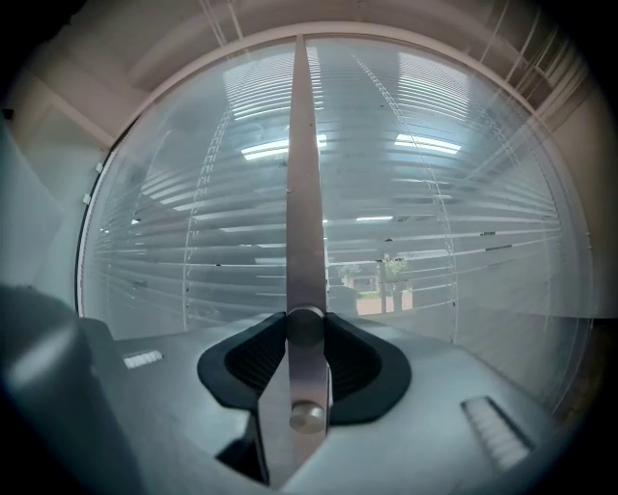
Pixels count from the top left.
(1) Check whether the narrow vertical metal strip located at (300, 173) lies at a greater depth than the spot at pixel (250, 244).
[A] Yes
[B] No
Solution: [B] No
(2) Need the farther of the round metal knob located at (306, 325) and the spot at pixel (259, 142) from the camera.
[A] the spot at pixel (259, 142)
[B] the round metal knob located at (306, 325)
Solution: [A] the spot at pixel (259, 142)
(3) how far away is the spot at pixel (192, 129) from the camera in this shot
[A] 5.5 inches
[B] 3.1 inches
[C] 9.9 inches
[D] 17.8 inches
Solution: [C] 9.9 inches
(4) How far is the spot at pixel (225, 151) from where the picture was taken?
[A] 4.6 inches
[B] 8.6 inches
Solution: [B] 8.6 inches
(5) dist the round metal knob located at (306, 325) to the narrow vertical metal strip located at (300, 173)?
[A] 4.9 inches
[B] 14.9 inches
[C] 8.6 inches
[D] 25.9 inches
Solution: [A] 4.9 inches
